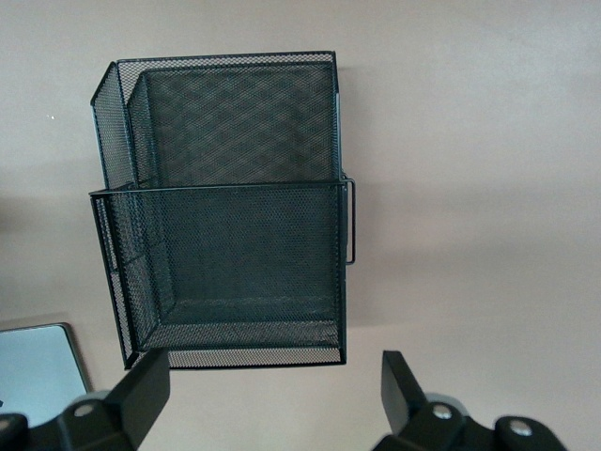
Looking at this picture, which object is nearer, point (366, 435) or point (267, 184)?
point (267, 184)

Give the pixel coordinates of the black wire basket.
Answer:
(226, 216)

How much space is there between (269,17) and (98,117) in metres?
0.238

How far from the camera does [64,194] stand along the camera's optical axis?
1.656ft

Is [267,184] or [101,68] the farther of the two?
[101,68]

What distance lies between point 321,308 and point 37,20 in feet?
1.721

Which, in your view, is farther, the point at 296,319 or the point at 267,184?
the point at 296,319

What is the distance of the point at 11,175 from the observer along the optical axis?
0.499 meters

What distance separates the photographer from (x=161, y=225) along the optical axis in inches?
19.75

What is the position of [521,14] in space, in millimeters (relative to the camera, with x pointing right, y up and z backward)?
(267, 260, -440)

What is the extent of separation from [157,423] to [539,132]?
726mm

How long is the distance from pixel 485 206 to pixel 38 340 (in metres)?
0.696

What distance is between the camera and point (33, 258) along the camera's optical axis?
1.738ft

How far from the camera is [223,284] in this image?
0.533 meters

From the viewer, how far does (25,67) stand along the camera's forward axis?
46.3 cm

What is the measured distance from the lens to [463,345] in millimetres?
555

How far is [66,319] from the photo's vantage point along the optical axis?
555 millimetres

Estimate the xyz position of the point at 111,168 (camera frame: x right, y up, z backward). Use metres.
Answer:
(-0.201, 0.061, -0.379)
